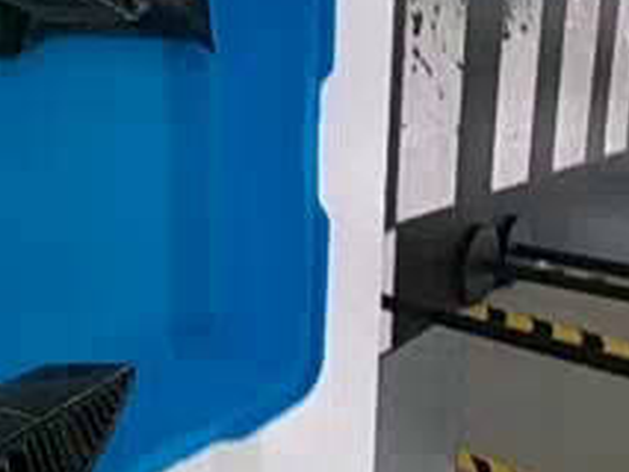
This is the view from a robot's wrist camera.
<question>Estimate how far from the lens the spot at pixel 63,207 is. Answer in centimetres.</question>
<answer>33.9 cm from the camera.</answer>
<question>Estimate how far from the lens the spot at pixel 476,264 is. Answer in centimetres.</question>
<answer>254.2 cm from the camera.</answer>
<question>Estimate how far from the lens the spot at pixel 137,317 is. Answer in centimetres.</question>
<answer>39.4 cm from the camera.</answer>
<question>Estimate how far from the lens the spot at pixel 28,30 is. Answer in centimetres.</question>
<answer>28.3 cm from the camera.</answer>
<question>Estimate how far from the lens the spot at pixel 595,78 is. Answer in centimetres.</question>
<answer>343.8 cm from the camera.</answer>
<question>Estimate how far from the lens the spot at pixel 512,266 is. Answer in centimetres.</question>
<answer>248.0 cm from the camera.</answer>
